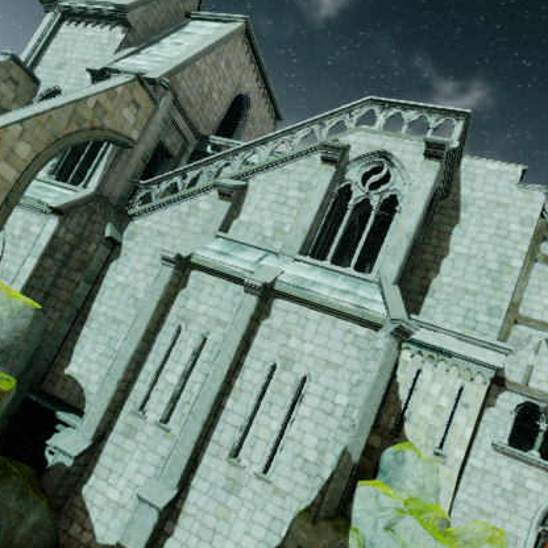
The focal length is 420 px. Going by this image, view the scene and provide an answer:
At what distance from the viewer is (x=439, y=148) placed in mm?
13633

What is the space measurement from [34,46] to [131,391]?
58.6ft

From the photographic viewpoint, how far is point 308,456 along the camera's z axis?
417 inches

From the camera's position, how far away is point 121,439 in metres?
12.3

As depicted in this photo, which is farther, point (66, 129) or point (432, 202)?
point (432, 202)

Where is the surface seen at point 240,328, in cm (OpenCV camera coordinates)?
(-96, 164, 1208)

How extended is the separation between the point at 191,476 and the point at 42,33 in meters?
21.6

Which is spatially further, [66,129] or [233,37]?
[233,37]

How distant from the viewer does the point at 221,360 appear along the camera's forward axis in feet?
38.8

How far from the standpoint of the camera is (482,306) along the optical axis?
14.4 m

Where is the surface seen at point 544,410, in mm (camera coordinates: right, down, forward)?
(8855, 4480, 13041)

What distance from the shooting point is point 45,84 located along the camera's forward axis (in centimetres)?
2083

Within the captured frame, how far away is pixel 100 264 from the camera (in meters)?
16.3

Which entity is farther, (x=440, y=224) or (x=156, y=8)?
(x=156, y=8)

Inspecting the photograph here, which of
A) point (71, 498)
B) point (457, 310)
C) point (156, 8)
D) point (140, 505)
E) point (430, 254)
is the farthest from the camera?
point (156, 8)

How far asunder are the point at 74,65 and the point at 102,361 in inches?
554

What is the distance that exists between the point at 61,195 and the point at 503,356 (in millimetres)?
16907

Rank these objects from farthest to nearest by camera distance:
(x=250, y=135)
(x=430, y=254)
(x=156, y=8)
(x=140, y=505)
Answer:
(x=250, y=135) → (x=156, y=8) → (x=430, y=254) → (x=140, y=505)

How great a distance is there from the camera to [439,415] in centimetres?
1301

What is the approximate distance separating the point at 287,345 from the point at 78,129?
10.3 meters

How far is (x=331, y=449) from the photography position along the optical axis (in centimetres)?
1040

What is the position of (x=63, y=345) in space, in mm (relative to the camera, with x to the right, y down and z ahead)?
(-7731, 2730, 15552)

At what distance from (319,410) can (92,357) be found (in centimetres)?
868
